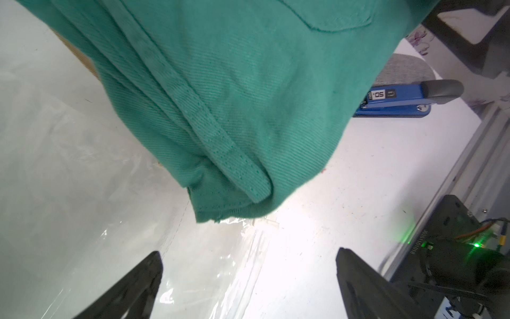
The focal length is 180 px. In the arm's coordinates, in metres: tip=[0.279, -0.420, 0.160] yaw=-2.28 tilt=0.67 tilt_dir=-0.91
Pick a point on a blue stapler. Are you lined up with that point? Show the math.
Blue stapler: pixel (395, 99)
Going straight down, the gripper lands at: (235, 219)
Gap right in the picture ~ 0.230 m
Gap up in the picture ~ 0.157 m
Picture right, in the arm's axes = (cos(yaw), sin(yaw)) = (cos(-2.28), sin(-2.28)) = (-0.651, -0.759)
Picture up, in the arm's axes = (-sin(yaw), cos(yaw)) = (0.759, -0.651)
Move = gap right * picture right + gap up * picture up = 0.230 * (-0.651, -0.759) + 0.157 * (0.759, -0.651) = (-0.031, -0.277) m
New position = tip + move = (0.279, -0.420) + (-0.031, -0.277) = (0.248, -0.697) m
Distance to move = sqrt((-0.031)**2 + (-0.277)**2) = 0.279 m
Lined up (within 0.02 m)? 0.279 >= 0.02, so no
